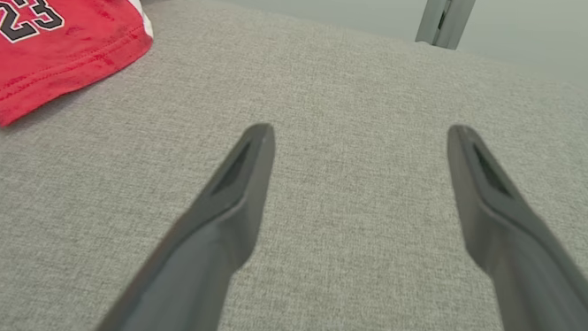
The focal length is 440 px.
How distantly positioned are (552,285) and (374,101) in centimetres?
25.7

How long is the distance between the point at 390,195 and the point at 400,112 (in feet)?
0.28

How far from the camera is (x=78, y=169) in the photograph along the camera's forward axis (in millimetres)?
238

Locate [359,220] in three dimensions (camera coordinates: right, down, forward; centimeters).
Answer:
(3.5, 2.9, 23.0)

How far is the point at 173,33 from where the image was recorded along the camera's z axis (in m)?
0.35

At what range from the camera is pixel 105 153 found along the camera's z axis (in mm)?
247

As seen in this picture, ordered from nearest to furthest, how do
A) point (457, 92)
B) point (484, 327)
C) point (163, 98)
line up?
point (484, 327) → point (163, 98) → point (457, 92)

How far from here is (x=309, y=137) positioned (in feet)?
0.89

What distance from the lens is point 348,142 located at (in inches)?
10.77

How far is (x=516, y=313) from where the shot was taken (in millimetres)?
67

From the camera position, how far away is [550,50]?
2.254ft

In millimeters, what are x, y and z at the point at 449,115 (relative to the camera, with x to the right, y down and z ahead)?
(117, -37, 309)

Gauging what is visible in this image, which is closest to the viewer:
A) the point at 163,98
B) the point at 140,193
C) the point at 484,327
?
the point at 484,327

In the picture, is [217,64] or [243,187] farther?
[217,64]

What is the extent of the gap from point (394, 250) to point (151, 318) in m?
0.17

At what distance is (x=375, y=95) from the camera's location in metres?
0.32

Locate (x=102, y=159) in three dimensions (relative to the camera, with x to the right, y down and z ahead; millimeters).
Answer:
(-101, -4, 244)

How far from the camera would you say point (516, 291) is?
0.07m

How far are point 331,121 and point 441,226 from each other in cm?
10.0

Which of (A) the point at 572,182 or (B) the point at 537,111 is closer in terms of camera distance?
(A) the point at 572,182

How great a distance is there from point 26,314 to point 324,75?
0.760ft

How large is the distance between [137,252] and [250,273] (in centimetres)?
5.2

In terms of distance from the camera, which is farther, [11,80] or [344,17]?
[344,17]
